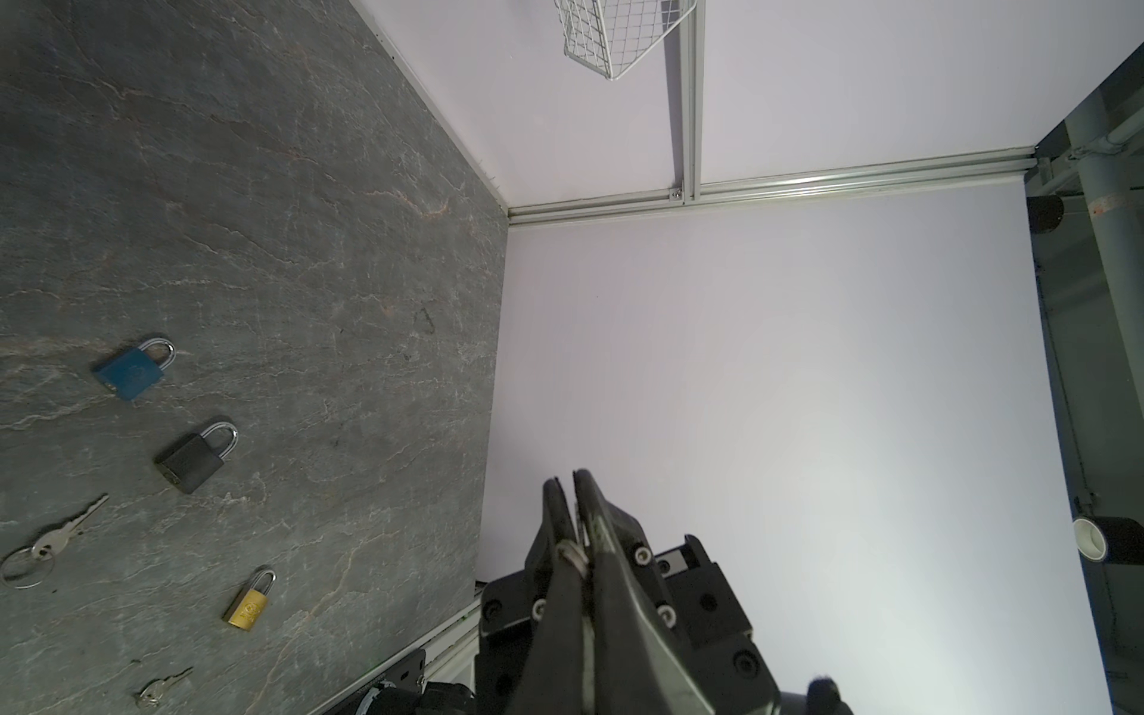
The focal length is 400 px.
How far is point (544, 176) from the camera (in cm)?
80.8
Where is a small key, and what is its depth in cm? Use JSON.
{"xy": [157, 689], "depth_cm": 28.5}
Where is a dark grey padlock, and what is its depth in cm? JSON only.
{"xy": [188, 463], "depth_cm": 29.9}
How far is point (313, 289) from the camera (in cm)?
41.0
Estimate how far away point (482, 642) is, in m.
0.158
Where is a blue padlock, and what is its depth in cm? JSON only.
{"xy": [128, 373], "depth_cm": 26.7}
